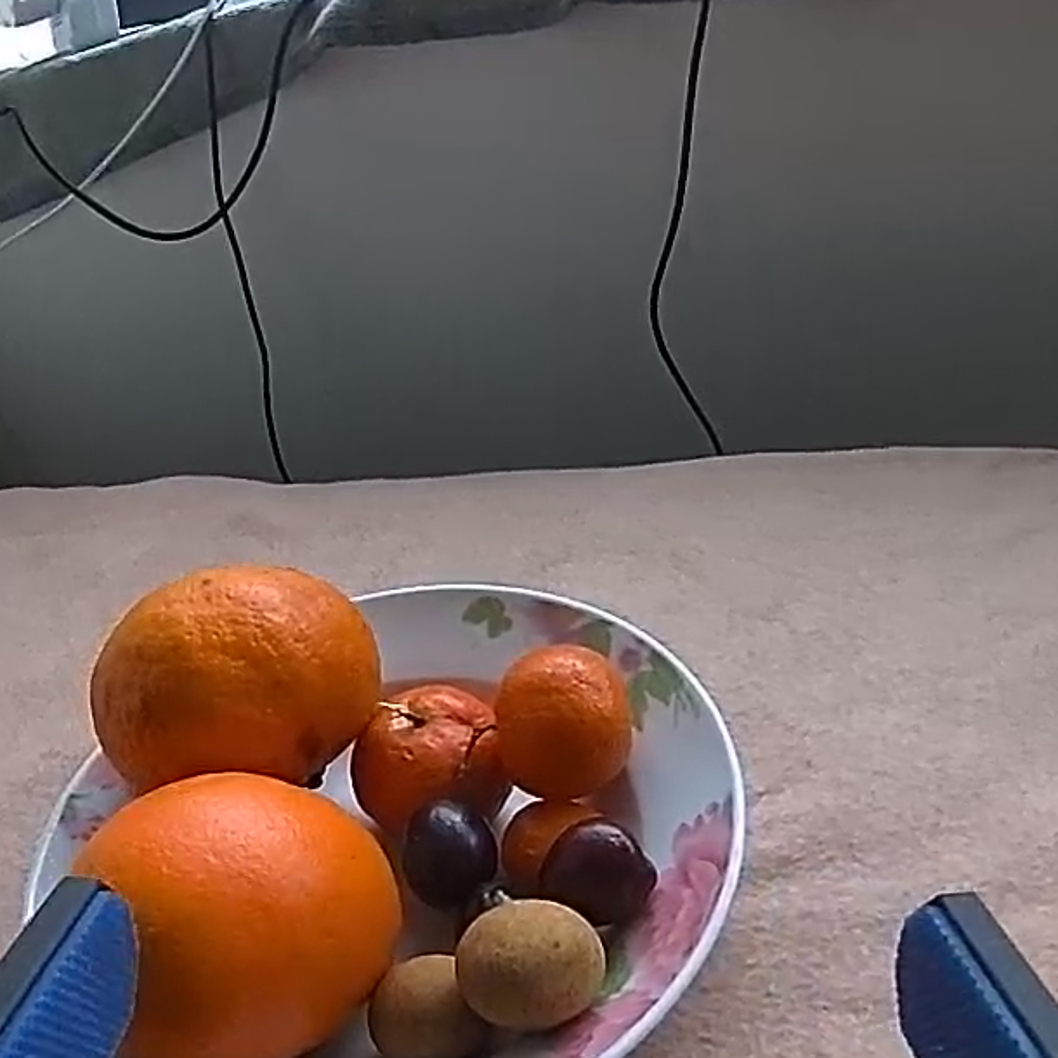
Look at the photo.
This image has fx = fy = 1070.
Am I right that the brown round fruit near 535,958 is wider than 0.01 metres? Yes
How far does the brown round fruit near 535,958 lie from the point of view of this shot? Roughly 7.6 inches from the viewpoint.
